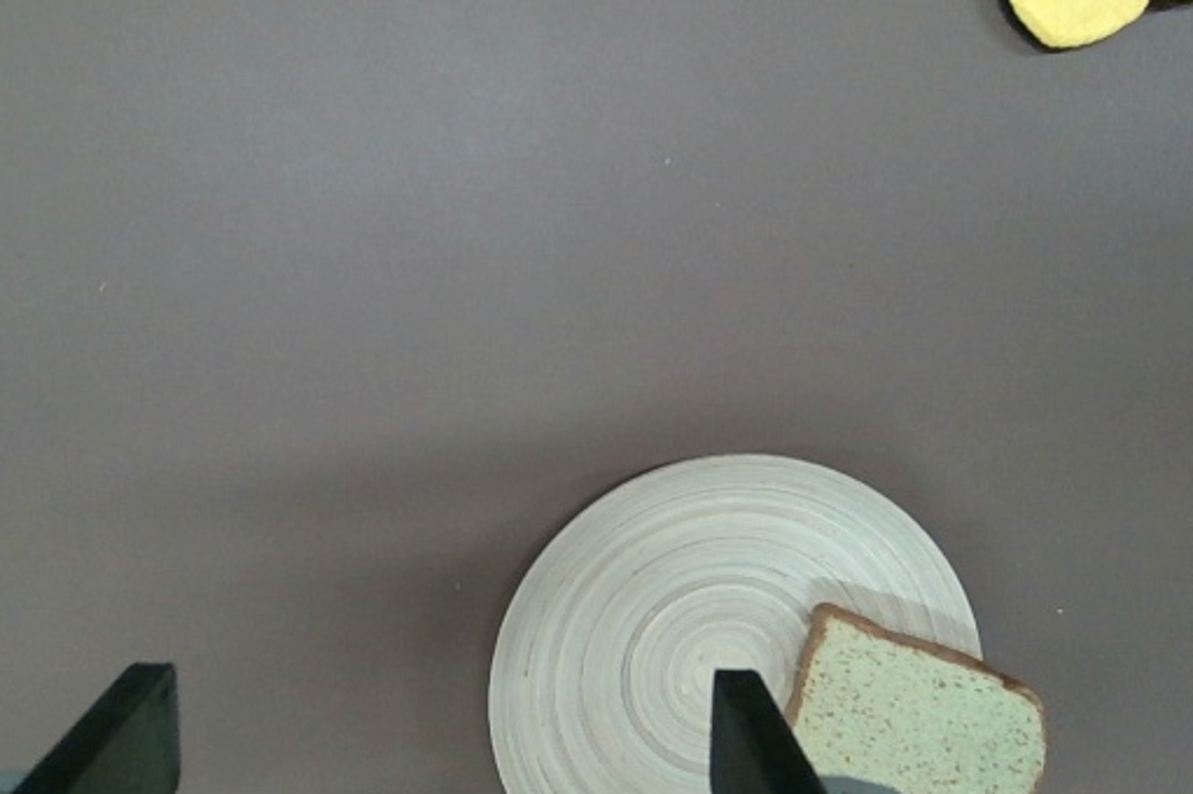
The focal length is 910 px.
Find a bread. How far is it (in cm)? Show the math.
Position in the image: (902, 713)
Edge pixels: (890, 786), (945, 647)
Apparent size = sqrt((945 - 890)^2 + (786 - 647)^2) = 149 px
True size ≈ 9.1 cm
Depth = focal length * true size / apparent size = 910 * 9.1 / 149 = 55.6 cm
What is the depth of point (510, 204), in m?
0.537
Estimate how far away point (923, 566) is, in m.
0.536
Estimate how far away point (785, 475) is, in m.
0.537
